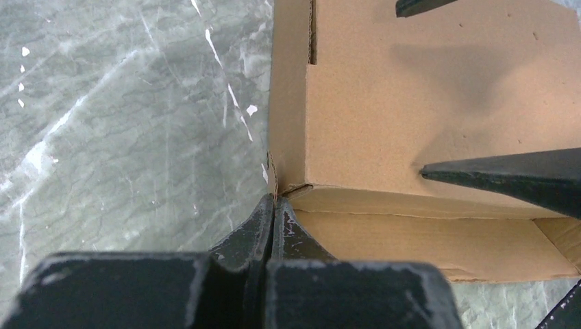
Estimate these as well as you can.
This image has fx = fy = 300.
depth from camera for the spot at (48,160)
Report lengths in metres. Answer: 0.154 m
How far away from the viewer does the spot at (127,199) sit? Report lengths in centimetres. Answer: 16.4 cm
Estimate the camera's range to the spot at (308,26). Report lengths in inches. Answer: 5.9 in
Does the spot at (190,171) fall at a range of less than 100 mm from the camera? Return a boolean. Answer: False
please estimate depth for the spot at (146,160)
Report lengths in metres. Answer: 0.171 m
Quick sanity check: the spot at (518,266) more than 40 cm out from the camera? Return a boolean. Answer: False
